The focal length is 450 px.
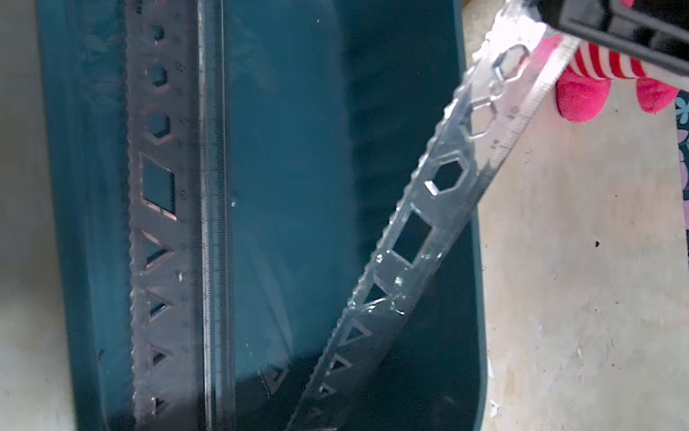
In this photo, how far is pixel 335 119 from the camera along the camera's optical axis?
0.23 metres

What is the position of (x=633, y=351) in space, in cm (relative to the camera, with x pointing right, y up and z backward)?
(29.2, -13.5, -51.7)

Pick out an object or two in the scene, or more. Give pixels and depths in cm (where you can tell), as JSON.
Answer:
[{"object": "clear straight ruler", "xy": [217, 184]}, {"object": "pinkish stencil ruler", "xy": [161, 184], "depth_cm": 16.8}]

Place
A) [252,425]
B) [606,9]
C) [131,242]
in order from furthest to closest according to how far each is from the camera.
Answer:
[252,425] > [131,242] > [606,9]

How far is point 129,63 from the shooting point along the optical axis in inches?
6.40

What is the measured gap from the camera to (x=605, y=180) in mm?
488

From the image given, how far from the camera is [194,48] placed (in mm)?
181

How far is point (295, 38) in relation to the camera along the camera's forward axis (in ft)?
0.71

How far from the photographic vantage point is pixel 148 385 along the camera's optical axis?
0.16m

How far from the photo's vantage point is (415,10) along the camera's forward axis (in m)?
0.20

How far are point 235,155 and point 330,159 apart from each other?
0.172 ft

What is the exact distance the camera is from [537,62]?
13.2 cm

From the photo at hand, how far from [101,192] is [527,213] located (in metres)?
0.32

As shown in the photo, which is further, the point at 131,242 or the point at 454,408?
the point at 454,408

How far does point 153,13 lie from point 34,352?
0.421ft

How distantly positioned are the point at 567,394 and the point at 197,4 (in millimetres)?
404

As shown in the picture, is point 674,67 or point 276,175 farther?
point 276,175

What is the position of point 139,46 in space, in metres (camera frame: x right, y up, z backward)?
(-0.081, 0.062, -0.165)
